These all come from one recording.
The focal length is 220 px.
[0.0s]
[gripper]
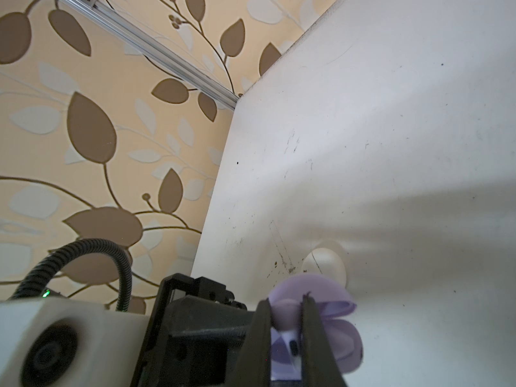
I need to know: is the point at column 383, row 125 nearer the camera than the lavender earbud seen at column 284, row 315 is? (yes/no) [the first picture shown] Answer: no
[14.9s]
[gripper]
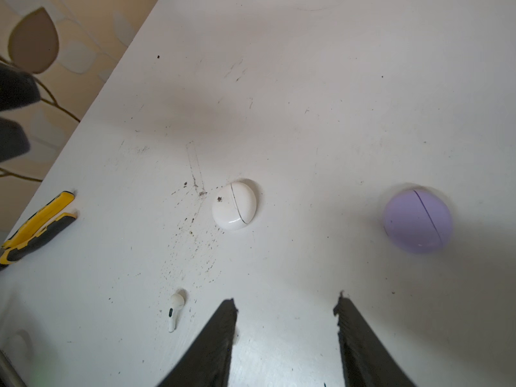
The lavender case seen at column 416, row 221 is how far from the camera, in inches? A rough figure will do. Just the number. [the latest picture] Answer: 6
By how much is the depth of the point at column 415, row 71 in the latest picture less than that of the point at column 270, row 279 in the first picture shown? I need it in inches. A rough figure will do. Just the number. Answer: 3
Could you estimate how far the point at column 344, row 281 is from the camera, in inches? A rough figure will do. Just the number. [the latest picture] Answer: 7
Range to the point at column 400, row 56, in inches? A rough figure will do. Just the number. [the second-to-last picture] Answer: 9
